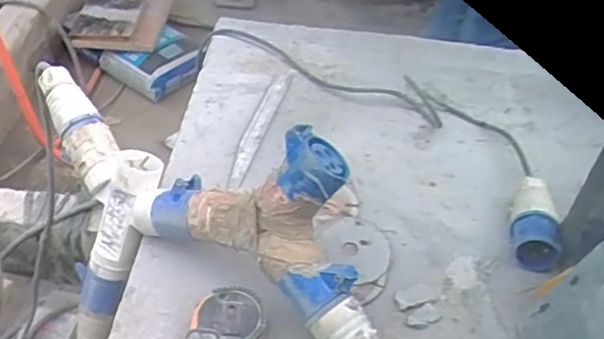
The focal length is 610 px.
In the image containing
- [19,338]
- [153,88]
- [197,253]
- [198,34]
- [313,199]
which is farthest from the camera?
[198,34]

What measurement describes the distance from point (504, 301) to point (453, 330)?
2.51 inches

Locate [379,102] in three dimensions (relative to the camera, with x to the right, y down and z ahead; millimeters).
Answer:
(99, -86, 787)

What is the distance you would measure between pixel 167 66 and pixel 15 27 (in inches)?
20.66

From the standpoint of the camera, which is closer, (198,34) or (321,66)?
(321,66)

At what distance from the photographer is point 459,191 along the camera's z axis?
70.2 centimetres

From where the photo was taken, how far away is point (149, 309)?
1.916ft

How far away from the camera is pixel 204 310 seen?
541 millimetres

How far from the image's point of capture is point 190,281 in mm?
607

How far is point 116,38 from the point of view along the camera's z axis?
5.875 feet

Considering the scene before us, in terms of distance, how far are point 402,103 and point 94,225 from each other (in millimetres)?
776

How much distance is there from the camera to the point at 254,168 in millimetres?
721

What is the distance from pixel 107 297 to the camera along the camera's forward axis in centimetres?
67.2

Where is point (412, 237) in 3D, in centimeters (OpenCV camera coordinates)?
(11.7, 7.2, 64.9)

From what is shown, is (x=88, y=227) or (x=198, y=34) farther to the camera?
(x=198, y=34)

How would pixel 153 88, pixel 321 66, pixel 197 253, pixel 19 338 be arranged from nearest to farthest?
pixel 197 253 < pixel 321 66 < pixel 19 338 < pixel 153 88

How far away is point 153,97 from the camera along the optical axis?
177.9 centimetres

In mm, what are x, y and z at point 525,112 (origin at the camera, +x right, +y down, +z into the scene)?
(290, -73, 796)

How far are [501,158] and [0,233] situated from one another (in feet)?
3.562

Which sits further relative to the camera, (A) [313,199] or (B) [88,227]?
(B) [88,227]

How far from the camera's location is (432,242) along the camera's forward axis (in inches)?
25.30

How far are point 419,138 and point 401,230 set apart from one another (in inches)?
5.74

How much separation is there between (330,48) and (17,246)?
0.883 m
